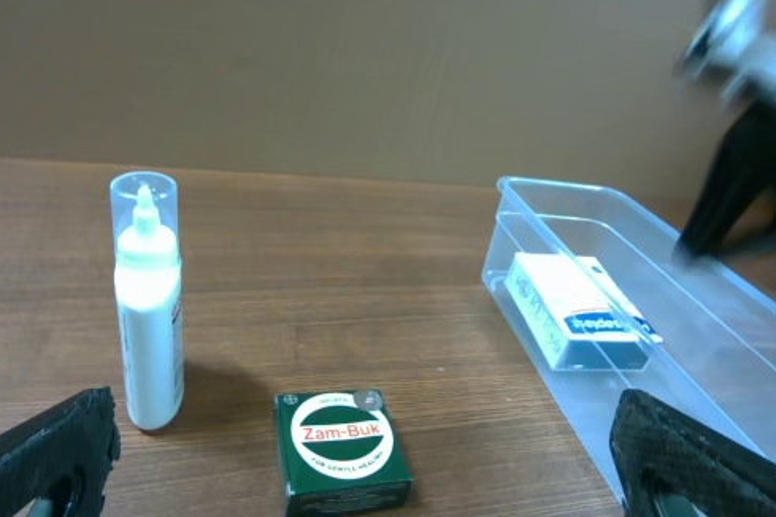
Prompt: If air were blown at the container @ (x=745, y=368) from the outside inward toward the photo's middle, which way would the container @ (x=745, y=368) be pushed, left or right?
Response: left

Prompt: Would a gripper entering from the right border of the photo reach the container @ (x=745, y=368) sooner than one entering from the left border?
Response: yes

